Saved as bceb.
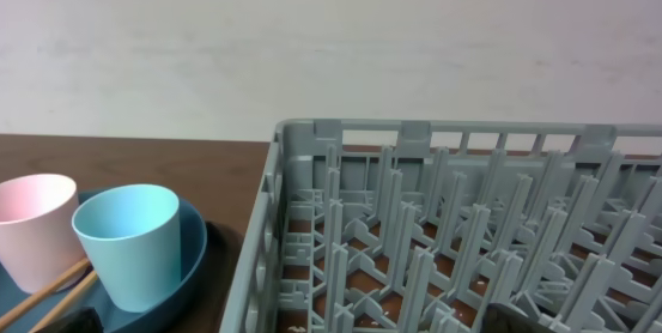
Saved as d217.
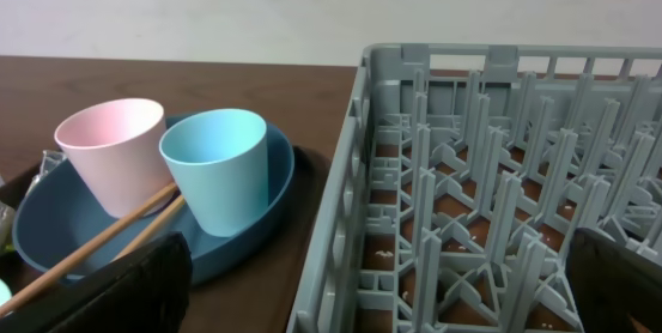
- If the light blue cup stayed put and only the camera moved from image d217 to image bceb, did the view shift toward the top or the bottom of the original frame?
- the top
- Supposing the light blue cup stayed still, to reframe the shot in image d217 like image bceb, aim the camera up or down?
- up
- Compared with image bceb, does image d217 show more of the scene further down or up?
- down
